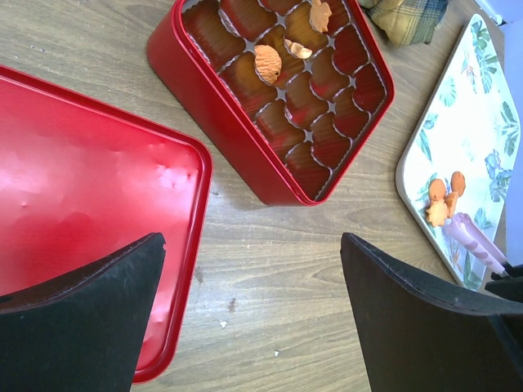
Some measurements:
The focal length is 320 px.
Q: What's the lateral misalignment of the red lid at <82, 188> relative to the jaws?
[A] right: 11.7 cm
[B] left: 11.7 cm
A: B
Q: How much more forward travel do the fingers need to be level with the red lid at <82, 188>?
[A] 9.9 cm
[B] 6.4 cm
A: B
